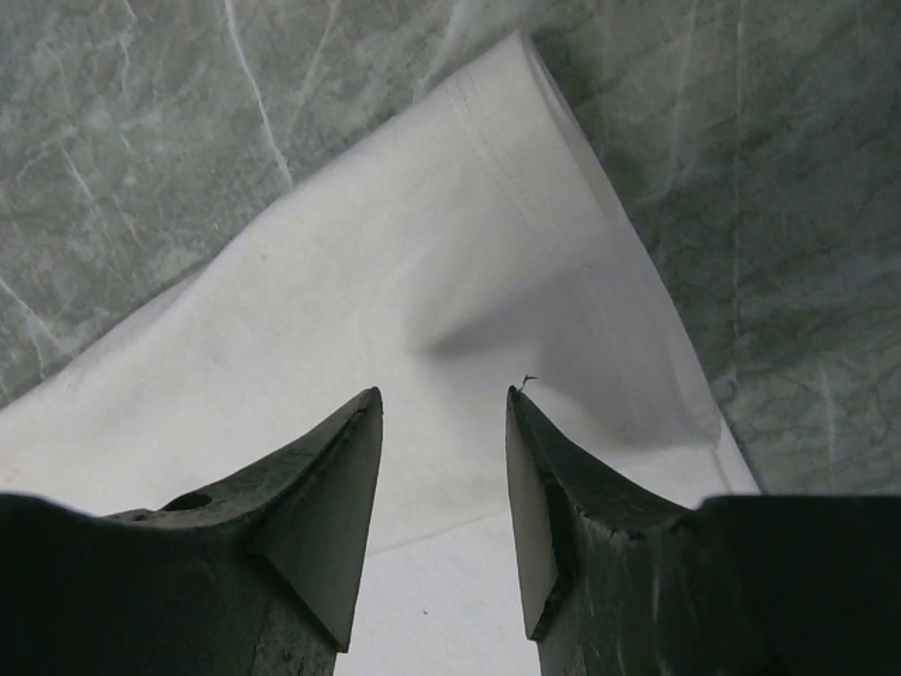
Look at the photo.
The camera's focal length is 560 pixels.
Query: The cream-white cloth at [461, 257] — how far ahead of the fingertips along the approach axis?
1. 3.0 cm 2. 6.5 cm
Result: 1.
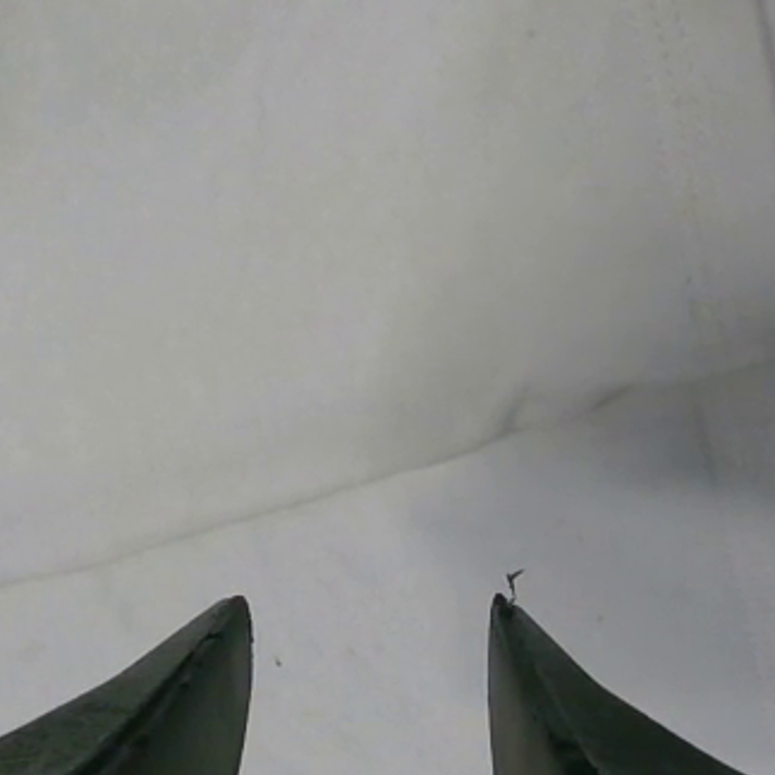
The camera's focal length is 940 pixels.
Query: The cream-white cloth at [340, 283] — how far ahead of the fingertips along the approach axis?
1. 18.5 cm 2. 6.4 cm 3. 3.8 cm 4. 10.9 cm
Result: 2.
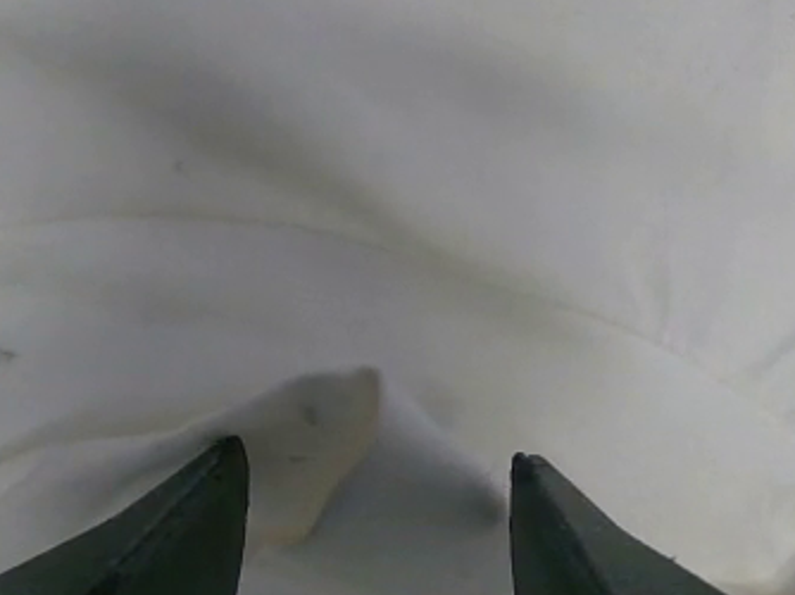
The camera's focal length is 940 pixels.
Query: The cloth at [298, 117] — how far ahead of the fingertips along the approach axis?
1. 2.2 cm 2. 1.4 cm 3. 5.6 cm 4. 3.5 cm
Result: 3.
